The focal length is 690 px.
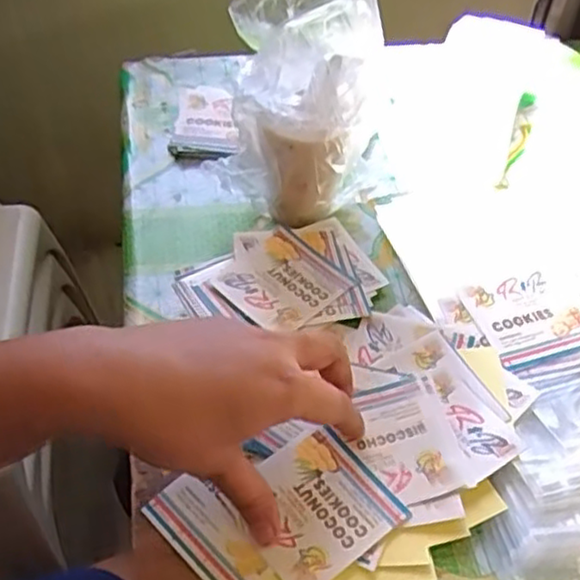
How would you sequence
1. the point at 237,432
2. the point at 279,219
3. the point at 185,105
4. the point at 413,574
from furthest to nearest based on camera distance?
the point at 185,105, the point at 279,219, the point at 413,574, the point at 237,432

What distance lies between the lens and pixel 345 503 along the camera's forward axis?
0.350m

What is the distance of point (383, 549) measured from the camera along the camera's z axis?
336 mm

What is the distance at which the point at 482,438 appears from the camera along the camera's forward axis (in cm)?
37.0

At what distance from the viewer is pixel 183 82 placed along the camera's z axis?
0.596 m

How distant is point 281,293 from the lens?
17.20 inches

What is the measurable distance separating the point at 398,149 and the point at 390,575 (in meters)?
0.331

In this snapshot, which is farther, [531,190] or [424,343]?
[531,190]

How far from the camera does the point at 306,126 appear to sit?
0.402 metres

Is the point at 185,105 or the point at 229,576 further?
the point at 185,105

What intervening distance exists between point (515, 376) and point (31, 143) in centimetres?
104.9

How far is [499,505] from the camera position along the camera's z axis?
0.349m

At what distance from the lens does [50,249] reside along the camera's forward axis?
2.137 feet

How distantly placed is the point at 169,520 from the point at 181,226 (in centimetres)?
21.3

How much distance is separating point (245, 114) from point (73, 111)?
2.684 feet

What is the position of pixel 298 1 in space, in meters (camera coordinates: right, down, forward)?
(0.005, -0.160, 0.386)

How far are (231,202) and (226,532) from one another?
247 millimetres

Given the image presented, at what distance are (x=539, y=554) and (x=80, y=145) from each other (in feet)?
3.570

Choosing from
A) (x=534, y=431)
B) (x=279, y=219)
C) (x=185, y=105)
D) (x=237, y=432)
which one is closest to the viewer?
(x=237, y=432)

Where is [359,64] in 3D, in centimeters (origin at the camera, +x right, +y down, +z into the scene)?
(3.9, -12.6, 38.6)

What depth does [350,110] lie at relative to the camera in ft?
1.319

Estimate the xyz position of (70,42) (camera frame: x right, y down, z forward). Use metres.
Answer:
(-0.304, -0.342, 0.963)
